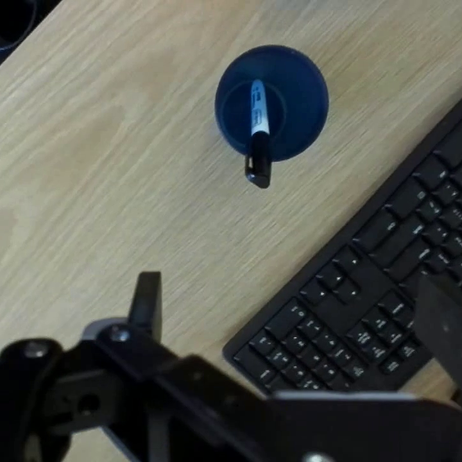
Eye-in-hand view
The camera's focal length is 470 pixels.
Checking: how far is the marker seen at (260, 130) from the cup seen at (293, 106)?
0.030 m
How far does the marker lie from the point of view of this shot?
0.304 m
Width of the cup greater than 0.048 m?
yes
